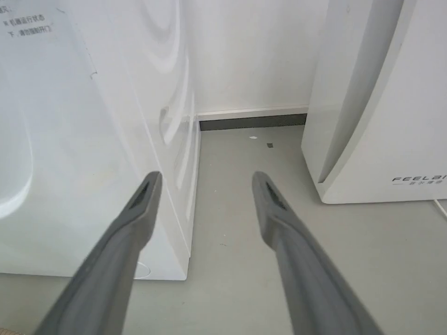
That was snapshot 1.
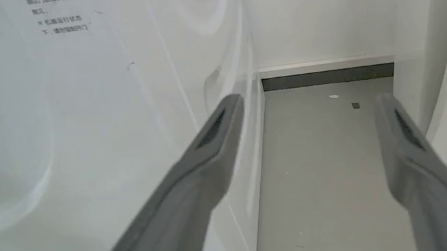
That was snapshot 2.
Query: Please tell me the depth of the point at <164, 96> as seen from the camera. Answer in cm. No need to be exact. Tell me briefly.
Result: 28 cm from the camera.
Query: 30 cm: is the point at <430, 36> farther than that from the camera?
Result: Yes
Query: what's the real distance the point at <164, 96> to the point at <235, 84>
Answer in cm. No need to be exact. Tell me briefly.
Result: About 27 cm, straight-line.
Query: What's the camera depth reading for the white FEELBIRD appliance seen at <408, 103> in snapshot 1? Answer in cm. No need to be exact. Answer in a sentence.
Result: It's about 35 cm away.
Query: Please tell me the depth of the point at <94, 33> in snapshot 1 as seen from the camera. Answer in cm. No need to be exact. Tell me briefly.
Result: Depth: 15 cm.
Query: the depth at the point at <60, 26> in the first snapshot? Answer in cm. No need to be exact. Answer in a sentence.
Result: That's 13 cm.
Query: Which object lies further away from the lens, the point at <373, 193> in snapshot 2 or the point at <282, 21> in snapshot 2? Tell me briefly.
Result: Looks like the point at <282, 21> in snapshot 2.
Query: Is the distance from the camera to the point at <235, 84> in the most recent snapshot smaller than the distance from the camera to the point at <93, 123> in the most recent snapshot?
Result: No
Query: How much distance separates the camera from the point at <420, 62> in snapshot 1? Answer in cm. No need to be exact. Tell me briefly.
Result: Looks like 31 cm.
